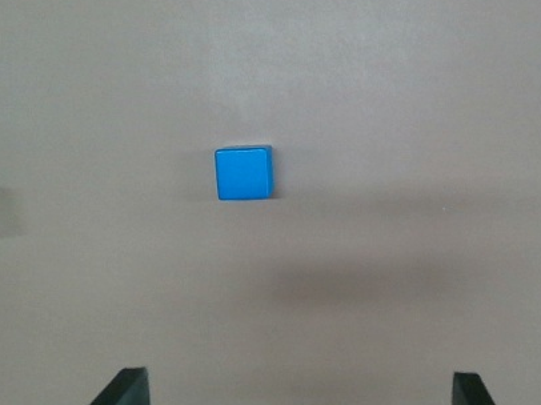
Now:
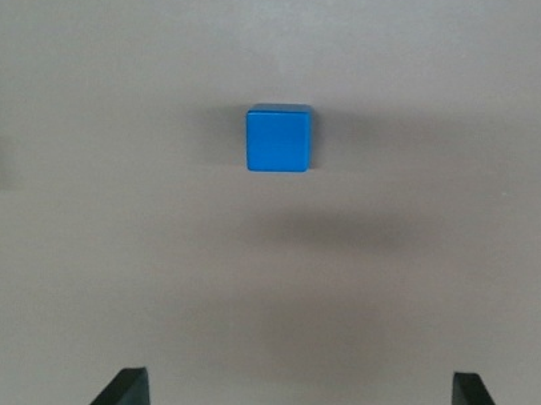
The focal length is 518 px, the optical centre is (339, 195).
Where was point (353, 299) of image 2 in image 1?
[323, 313]
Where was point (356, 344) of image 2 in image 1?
[329, 356]
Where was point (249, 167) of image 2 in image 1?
[220, 197]
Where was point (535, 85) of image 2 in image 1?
[457, 114]
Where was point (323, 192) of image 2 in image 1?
[287, 218]
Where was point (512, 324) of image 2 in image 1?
[467, 327]
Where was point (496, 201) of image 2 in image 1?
[438, 215]
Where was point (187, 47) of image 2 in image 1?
[166, 104]
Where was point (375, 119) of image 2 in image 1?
[326, 152]
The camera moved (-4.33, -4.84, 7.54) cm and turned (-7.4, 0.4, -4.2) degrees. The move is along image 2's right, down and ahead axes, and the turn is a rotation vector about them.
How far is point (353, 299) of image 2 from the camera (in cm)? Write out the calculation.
Same point in image 1: (323, 313)
Lens distortion: small
With the camera's turn undone = (323, 313) rotated by (7.4, -0.4, 4.2) degrees = (314, 243)
Parallax in y = 243 − 299 = -56 px
Pixels from centre = 243 − 195 = 48 px
Depth = (focal length × move down − pixels from centre × move ahead) / parallax = (518 × (-4.84) − 48 × 7.54) / (-56) = (-2507.12 − 361.92) / (-56) = -2869.04 / (-56) = 51.2 cm
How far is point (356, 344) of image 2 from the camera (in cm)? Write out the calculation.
Same point in image 1: (329, 356)
Lens distortion: small
With the camera's turn undone = (329, 356) rotated by (7.4, -0.4, 4.2) degrees = (317, 284)
Parallax in y = 284 − 344 = -60 px
Pixels from centre = 284 − 195 = 89 px
Depth = (focal length × move down − pixels from centre × move ahead) / parallax = (518 × (-4.84) − 89 × 7.54) / (-60) = (-2507.12 − 671.06) / (-60) = -3178.18 / (-60) = 53.0 cm
